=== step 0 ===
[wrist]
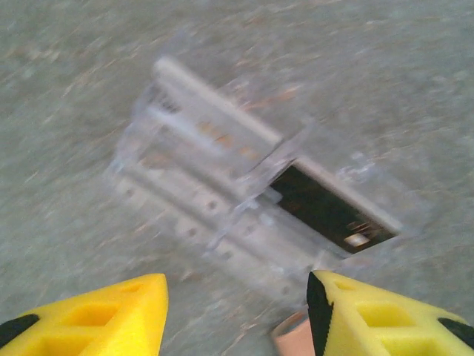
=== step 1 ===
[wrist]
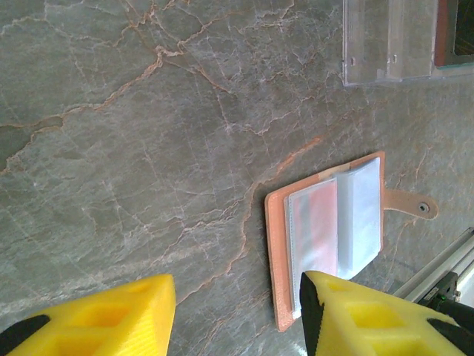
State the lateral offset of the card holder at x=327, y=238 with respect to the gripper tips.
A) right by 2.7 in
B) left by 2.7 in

A

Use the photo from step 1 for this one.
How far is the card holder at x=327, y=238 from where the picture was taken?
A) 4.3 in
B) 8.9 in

B

